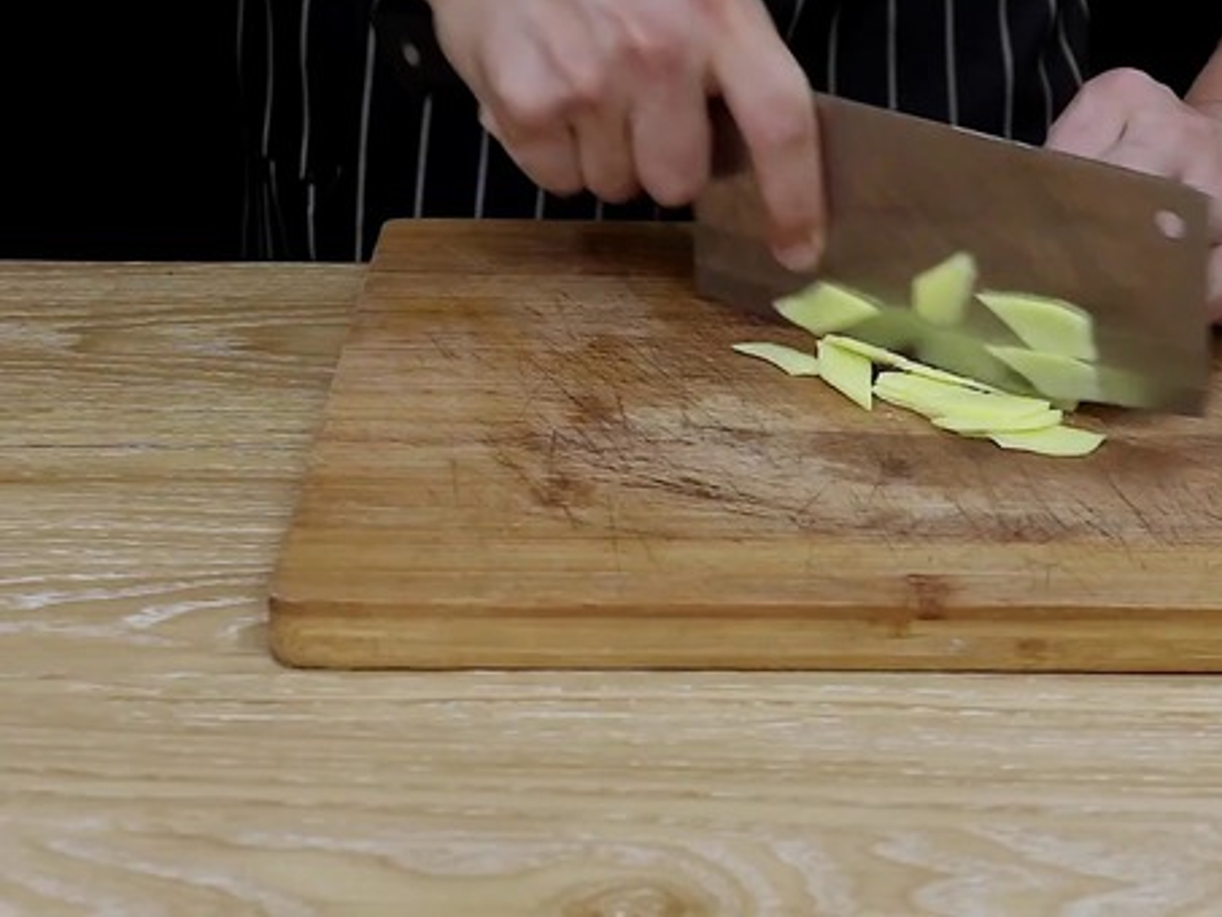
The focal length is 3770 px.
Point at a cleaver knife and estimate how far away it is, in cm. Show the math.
Location: (1002, 235)
Edges: (710, 187), (1201, 300)
Size in pixels = √((1201 - 710)² + (300 - 187)²) = 504 px
Actual size ≈ 18.3 cm
Distance = focal length × actual size / size in pixels = 3770 × 18.3 / 504 = 136.9 cm
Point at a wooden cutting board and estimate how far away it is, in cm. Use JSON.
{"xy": [918, 535], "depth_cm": 127.0}
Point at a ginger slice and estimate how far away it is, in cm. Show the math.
Location: (1045, 322)
Edges: (977, 292), (1093, 343)
Size in pixels = √((1093 - 977)² + (343 - 292)²) = 127 px
Actual size ≈ 4.6 cm
Distance = focal length × actual size / size in pixels = 3770 × 4.6 / 127 = 136.6 cm
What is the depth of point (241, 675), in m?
1.219
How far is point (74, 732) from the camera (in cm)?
118.4
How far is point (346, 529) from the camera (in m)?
1.262
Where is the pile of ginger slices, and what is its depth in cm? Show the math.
Location: (950, 357)
Edges: (737, 343), (1099, 387)
Size in pixels = √((1099 - 737)² + (387 - 343)²) = 365 px
Actual size ≈ 13.4 cm
Distance = focal length × actual size / size in pixels = 3770 × 13.4 / 365 = 138.4 cm
